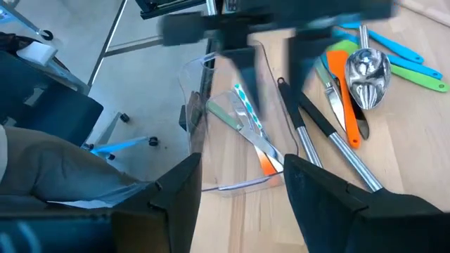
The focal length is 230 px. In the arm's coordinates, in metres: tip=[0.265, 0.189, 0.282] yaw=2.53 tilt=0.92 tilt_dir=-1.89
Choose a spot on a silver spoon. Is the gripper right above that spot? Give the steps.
Silver spoon: at (368, 70)
Going straight down, the gripper lands at: (298, 223)
Error right in the picture ≈ 0.153 m
Error up in the picture ≈ 0.232 m
Picture right, in the arm's axes = (cos(yaw), sin(yaw)) = (cos(2.53), sin(2.53)) = (-0.819, 0.574)
Picture up, in the arm's axes = (-sin(yaw), cos(yaw)) = (-0.574, -0.819)
Move = error right × picture right + error up × picture up = 0.153 × (-0.819, 0.574) + 0.232 × (-0.574, -0.819) = (-0.258, -0.102) m
New position = tip + move = (0.265, 0.189) + (-0.258, -0.102) = (0.007, 0.087) m
Length of the move = √((-0.258)² + (-0.102)²) = 0.277 m
Lined up (within 0.02 m)? 0.277 ≥ 0.02, so no
